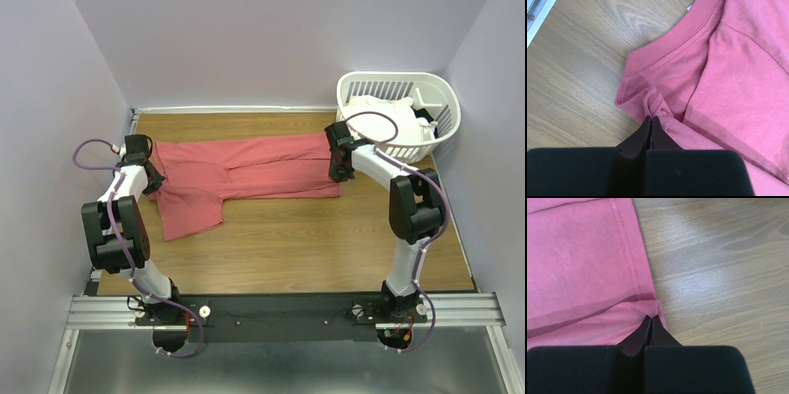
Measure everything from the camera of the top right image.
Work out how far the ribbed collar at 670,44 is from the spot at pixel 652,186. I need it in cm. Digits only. 16.4
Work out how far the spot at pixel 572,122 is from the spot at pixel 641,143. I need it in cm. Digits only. 14.6
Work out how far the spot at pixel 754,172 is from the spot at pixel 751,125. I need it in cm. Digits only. 7.6
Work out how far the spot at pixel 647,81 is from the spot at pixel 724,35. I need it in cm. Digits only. 9.6
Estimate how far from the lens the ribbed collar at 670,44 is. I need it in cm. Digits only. 17.4
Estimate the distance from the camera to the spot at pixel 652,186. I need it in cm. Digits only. 2.9
